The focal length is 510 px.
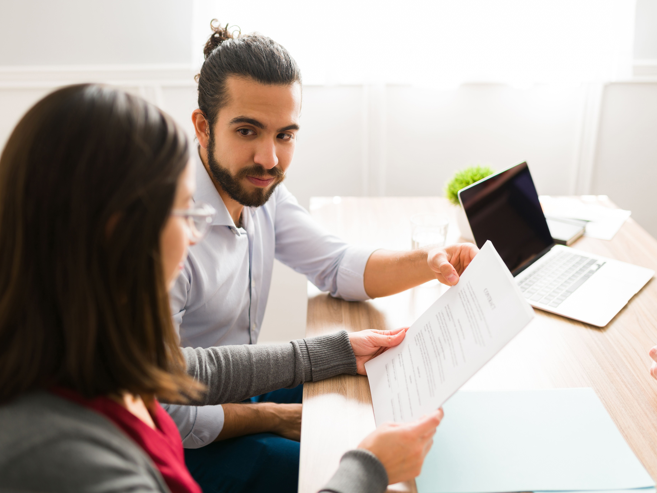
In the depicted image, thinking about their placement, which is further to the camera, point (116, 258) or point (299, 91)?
point (299, 91)

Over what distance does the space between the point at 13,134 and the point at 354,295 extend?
0.74 metres

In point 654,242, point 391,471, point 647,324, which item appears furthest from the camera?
point 654,242

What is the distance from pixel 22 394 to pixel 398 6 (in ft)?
5.81

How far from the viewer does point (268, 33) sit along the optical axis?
1860mm

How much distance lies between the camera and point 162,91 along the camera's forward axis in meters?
1.98

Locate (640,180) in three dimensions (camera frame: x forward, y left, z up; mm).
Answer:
(2119, -1308, 275)

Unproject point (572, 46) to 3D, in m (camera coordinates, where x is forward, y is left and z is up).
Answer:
(1.85, -0.89, 0.73)

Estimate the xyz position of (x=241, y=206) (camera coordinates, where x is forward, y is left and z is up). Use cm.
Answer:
(116, 20, 9)

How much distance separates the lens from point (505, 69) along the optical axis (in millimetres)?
1896

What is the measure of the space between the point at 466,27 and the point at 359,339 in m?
1.43

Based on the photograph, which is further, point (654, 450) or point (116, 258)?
point (654, 450)

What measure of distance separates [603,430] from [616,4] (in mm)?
1681

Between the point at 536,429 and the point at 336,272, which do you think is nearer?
the point at 536,429

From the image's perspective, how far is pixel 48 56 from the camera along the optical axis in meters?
1.92

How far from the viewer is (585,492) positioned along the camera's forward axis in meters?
0.62

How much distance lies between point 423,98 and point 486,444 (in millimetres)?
1582

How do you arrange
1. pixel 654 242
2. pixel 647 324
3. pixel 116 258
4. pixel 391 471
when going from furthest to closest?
pixel 654 242 > pixel 647 324 > pixel 391 471 > pixel 116 258

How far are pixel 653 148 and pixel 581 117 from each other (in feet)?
1.14

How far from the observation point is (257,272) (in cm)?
119

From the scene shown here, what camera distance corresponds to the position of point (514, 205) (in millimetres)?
1193

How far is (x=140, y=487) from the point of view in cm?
46

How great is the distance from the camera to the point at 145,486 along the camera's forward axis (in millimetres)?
471
